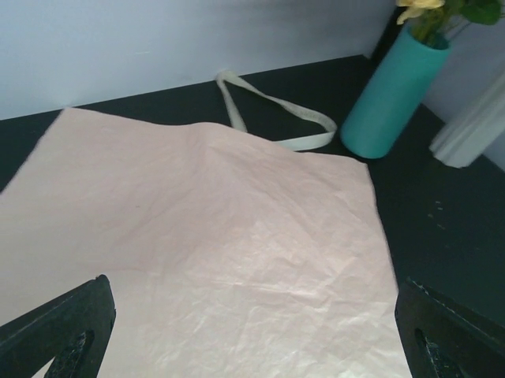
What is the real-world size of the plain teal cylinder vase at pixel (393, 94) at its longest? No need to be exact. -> Roughly 20 centimeters.
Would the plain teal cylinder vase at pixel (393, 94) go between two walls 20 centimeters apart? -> Yes.
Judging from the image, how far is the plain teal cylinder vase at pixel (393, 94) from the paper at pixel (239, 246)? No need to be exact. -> Around 33 centimeters.
